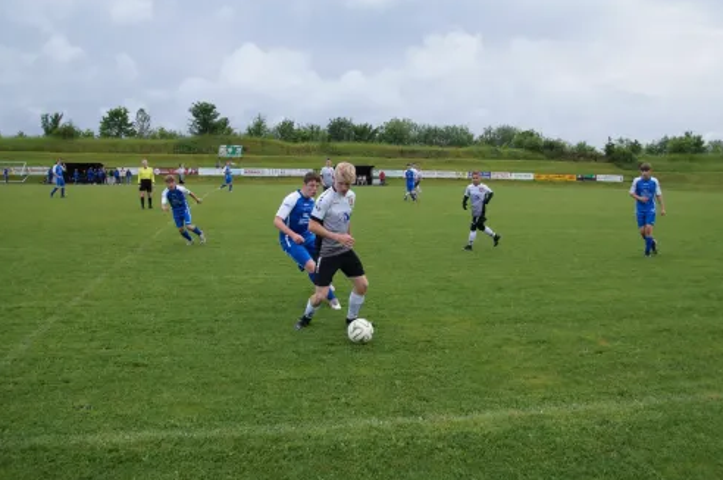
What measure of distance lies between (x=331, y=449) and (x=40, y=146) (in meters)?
80.3

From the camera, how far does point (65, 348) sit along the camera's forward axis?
6861mm

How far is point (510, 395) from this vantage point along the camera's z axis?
542 cm

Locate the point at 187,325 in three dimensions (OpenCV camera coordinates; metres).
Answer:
(-2.34, 1.15, 7.83)

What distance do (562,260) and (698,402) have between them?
25.1 feet

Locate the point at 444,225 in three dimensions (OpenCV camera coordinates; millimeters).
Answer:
(2901, -512, 19801)

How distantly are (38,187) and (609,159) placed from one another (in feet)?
216

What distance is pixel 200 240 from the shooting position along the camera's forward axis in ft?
51.2

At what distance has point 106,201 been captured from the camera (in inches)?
1132

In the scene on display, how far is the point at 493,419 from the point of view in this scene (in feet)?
16.2

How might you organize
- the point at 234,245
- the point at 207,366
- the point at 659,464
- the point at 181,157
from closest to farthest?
the point at 659,464 → the point at 207,366 → the point at 234,245 → the point at 181,157

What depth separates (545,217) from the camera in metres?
22.2

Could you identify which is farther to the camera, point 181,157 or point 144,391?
point 181,157

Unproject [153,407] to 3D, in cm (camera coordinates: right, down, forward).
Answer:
(-188, 152, 526)

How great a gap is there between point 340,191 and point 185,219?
908 cm

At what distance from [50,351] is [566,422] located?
5677 mm

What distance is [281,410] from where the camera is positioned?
5151mm

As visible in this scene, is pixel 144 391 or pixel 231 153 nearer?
pixel 144 391

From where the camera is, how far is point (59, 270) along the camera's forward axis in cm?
1143

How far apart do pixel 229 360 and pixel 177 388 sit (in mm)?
849

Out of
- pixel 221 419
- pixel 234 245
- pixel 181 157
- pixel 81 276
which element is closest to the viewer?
pixel 221 419

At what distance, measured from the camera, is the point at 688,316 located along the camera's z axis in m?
8.09

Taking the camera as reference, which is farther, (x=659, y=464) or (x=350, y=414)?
(x=350, y=414)
